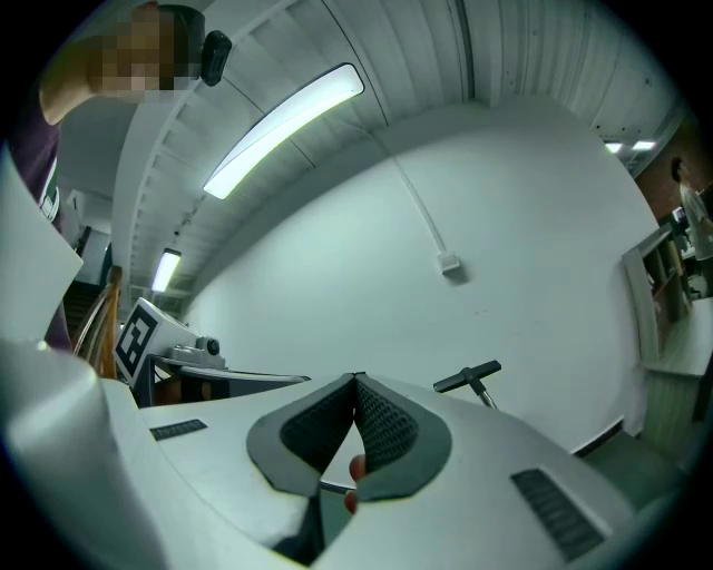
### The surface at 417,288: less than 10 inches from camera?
Nope.

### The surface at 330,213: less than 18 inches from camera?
Nope.

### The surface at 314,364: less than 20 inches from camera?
Nope.

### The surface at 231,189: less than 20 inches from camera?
Nope.

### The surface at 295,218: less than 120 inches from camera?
Yep.

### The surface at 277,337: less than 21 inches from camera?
Nope.

